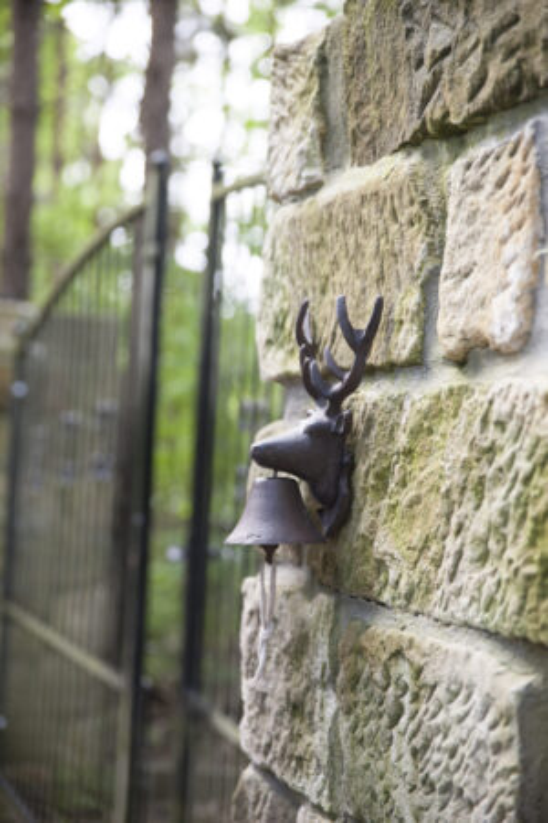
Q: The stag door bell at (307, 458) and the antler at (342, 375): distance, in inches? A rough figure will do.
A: 3
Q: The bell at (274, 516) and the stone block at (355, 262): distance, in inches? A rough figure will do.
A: 9
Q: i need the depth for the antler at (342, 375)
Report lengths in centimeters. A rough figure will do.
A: 134
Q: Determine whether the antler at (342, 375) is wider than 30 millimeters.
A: Yes.
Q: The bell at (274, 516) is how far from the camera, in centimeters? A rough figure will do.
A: 135
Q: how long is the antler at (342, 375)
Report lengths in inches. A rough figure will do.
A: 4
